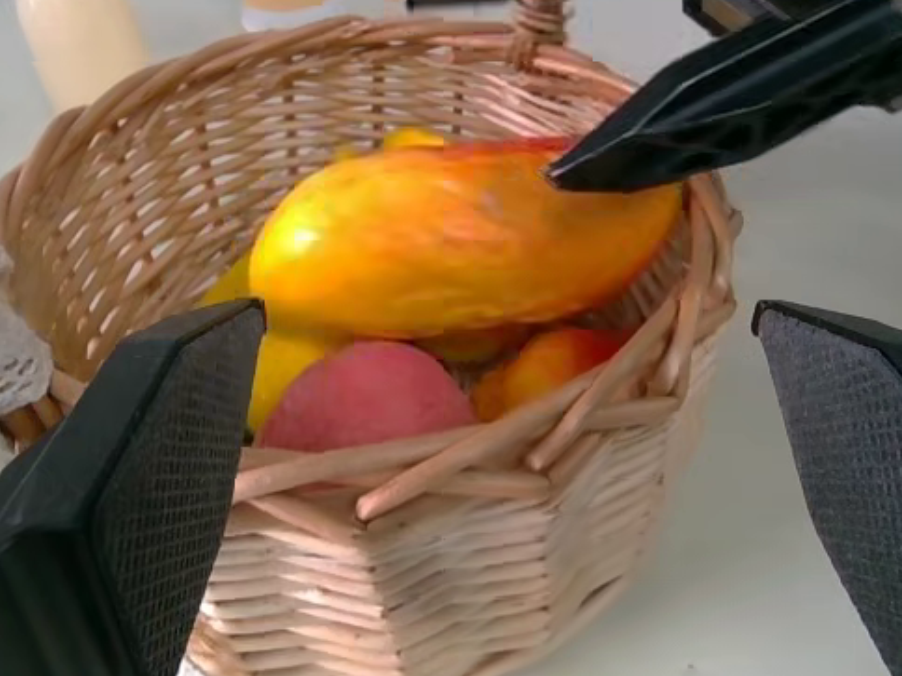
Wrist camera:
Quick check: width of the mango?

4.9 cm.

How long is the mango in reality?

11.3 cm.

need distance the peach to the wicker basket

5.2 cm.

